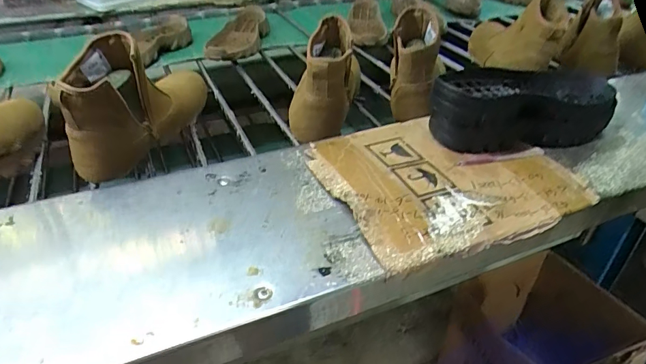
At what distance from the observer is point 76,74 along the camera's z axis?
0.545m

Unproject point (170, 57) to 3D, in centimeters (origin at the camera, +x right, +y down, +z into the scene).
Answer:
(-34.6, -28.3, 99.6)

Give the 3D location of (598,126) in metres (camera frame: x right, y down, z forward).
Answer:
(0.381, -0.077, 0.605)

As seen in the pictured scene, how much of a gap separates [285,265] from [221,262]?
61mm

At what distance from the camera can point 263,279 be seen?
40.4 centimetres

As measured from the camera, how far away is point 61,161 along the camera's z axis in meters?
1.217

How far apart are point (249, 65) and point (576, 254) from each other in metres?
0.988

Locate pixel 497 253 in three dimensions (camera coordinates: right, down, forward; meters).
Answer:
(0.184, 0.076, 0.463)

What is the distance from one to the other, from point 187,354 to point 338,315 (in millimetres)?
138

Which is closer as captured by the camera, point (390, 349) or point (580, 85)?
point (580, 85)

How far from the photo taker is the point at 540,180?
0.520 m

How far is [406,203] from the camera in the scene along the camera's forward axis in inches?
18.60

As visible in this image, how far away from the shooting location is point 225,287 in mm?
393

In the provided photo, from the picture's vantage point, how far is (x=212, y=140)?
136.6 cm

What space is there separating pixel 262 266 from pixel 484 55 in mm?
657

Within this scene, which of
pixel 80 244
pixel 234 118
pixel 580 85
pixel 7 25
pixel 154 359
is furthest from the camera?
pixel 7 25

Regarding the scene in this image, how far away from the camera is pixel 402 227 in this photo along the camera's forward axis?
1.463 feet

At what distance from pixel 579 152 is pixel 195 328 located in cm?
51.9

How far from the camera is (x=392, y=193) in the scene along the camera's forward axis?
48.5 cm

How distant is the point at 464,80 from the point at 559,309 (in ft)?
2.423

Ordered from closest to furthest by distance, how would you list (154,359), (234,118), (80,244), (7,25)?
(154,359), (80,244), (234,118), (7,25)

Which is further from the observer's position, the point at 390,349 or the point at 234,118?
the point at 390,349

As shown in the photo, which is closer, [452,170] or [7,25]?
[452,170]
